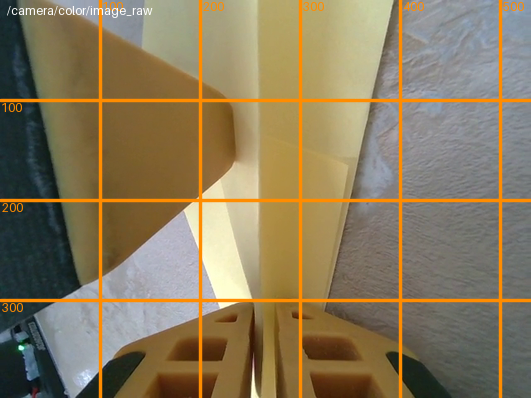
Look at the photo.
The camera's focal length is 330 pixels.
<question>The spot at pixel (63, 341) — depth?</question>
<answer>~29.7 cm</answer>
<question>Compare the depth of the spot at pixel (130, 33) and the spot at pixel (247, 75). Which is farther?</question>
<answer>The spot at pixel (130, 33)</answer>
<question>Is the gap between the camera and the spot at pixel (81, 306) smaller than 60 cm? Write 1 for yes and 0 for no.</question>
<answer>1</answer>
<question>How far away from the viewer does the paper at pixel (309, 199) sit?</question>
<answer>~7.9 cm</answer>
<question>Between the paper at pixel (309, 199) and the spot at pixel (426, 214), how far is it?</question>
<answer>~2.6 cm</answer>
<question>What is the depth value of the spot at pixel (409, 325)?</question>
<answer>~7.0 cm</answer>
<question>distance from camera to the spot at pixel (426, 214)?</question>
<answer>~6.4 cm</answer>
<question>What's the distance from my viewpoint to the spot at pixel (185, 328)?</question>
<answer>~7.4 cm</answer>
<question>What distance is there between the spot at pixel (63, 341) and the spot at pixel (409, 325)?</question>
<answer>~33.0 cm</answer>
